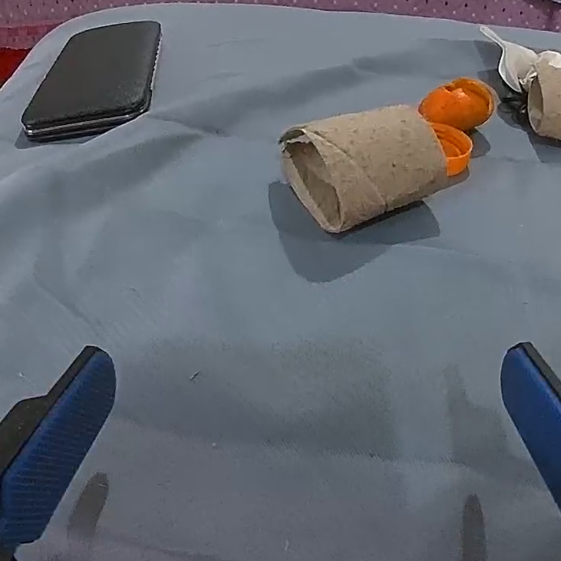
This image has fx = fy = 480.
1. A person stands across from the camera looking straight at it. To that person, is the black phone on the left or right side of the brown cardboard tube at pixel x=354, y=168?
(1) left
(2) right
(2) right
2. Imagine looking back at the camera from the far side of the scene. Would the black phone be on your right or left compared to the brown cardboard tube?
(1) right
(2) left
(1) right
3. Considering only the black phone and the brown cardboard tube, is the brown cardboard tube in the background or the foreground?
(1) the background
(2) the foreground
(2) the foreground
